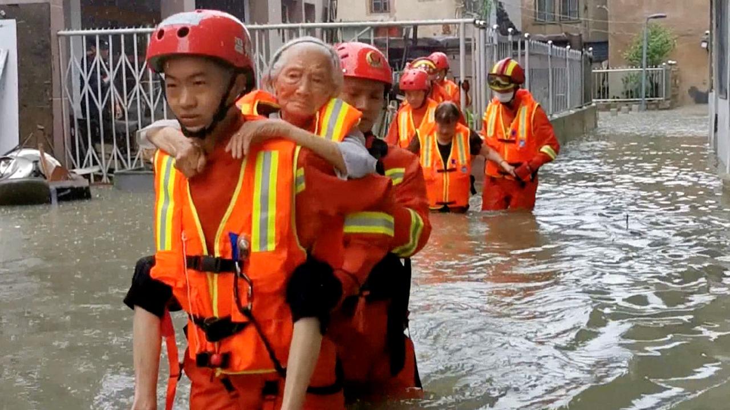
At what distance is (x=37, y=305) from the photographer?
23.2ft

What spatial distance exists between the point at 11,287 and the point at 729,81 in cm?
911

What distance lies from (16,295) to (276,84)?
13.9ft

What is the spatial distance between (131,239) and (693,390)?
626 centimetres

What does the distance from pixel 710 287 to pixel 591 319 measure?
1.25 m

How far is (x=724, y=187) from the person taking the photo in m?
12.5

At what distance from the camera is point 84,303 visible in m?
7.09

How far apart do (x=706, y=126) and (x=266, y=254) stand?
27265mm

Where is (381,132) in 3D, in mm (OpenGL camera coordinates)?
(214, 921, -14430)

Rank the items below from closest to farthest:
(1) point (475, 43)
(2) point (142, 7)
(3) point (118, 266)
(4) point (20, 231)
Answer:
(3) point (118, 266) → (4) point (20, 231) → (1) point (475, 43) → (2) point (142, 7)

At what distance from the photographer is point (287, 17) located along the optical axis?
26.4 metres

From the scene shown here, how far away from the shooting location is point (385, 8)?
4347 centimetres

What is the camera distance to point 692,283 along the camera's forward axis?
7.30m

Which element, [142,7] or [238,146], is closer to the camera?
[238,146]

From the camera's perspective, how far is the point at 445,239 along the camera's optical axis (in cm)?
940

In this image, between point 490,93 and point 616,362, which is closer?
point 616,362

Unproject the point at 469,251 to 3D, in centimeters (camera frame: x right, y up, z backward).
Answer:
(82, -36, -886)

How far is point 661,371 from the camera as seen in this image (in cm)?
518

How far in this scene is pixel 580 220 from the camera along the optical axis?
10625 millimetres

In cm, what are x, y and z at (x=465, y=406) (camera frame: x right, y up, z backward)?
(42, -84, -471)

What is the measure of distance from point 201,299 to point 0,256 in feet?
21.5

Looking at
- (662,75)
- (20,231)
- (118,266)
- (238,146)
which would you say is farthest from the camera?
(662,75)

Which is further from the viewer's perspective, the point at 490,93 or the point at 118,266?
the point at 490,93
